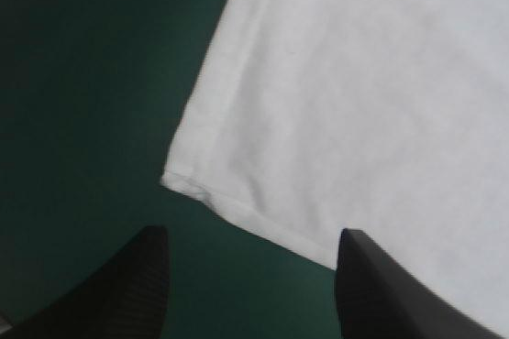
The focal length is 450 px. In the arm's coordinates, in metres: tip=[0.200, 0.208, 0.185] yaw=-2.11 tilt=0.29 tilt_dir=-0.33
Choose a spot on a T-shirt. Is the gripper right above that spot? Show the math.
T-shirt: at (378, 98)
Going straight down, the gripper lands at: (263, 189)
Error right in the image ≈ 0.054 m
Error up in the image ≈ 0.046 m
Image right, in the arm's axes = (cos(yaw), sin(yaw)) = (cos(-2.11), sin(-2.11)) = (-0.513, -0.858)
Image up, in the arm's axes = (-sin(yaw), cos(yaw)) = (0.858, -0.513)
Move = error right * image right + error up * image up = 0.054 * (-0.513, -0.858) + 0.046 * (0.858, -0.513) = (0.012, -0.070) m
New position = tip + move = (0.200, 0.208) + (0.012, -0.070) = (0.212, 0.138) m
Length of the move = sqrt(0.012^2 + (-0.070)^2) = 0.071 m
Lined up (within 0.02 m)? 0.071 >= 0.02, so no
